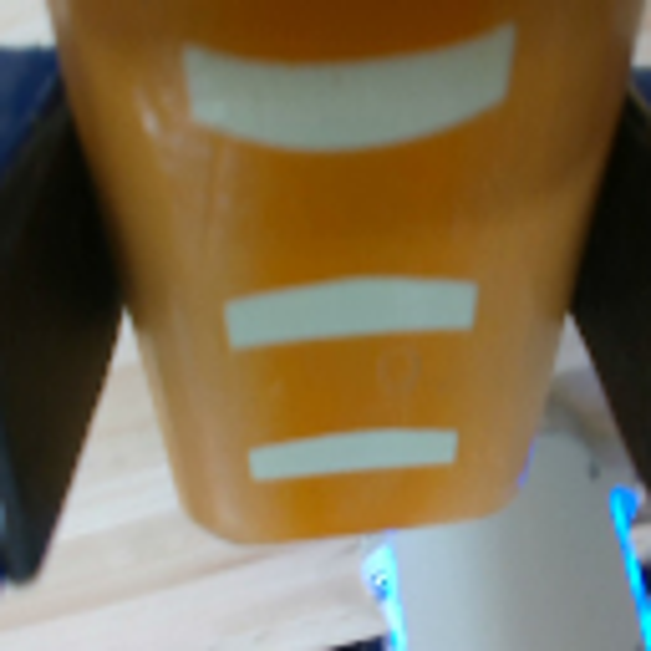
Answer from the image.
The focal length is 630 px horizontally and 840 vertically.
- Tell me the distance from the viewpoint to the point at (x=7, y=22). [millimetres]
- 247 millimetres, roughly.
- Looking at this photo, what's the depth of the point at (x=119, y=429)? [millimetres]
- I'd estimate 383 millimetres.
